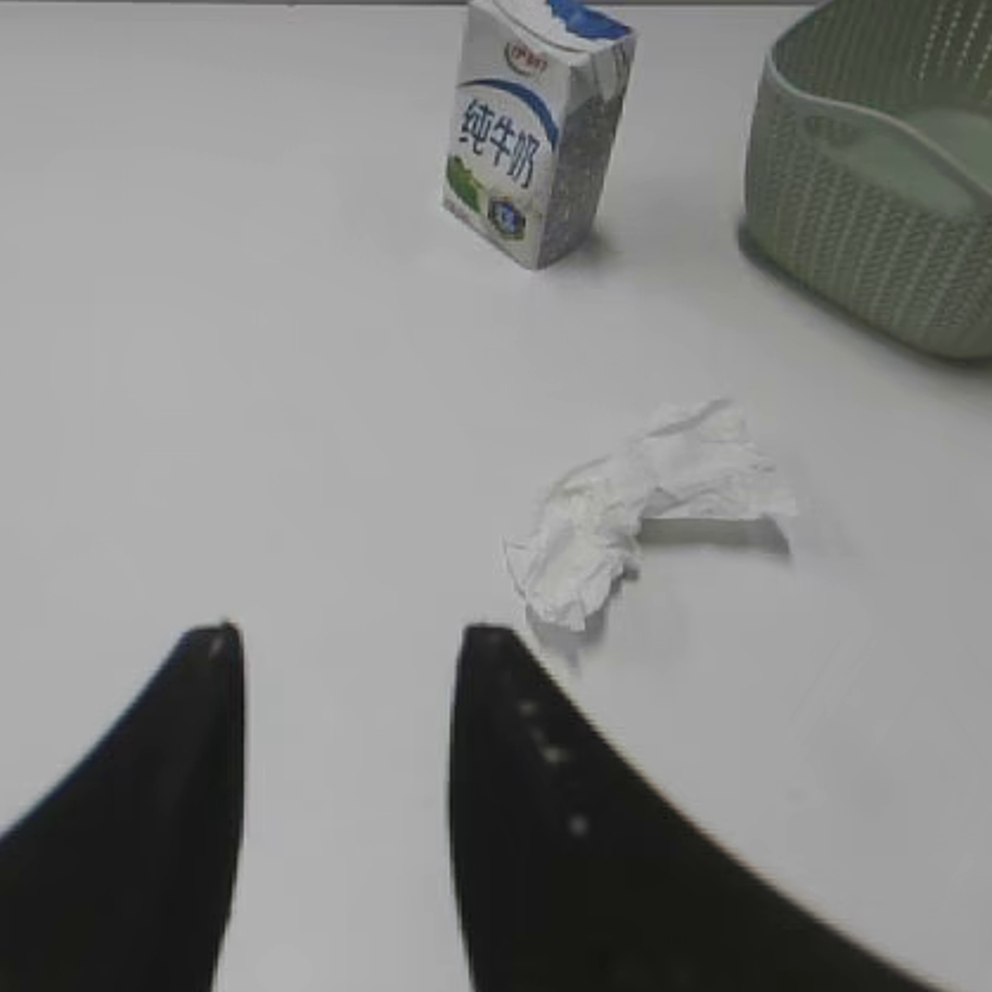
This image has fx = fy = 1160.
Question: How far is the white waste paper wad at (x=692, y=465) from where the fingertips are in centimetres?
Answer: 33.9 cm

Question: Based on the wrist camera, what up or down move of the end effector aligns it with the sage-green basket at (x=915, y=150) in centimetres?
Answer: 0.9 cm up

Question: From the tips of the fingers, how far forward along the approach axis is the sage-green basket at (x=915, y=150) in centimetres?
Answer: 34.1 cm

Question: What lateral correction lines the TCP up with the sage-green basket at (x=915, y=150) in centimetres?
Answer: 21.3 cm to the right

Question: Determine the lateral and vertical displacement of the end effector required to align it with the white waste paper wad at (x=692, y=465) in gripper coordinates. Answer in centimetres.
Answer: 13.0 cm to the right and 9.9 cm down

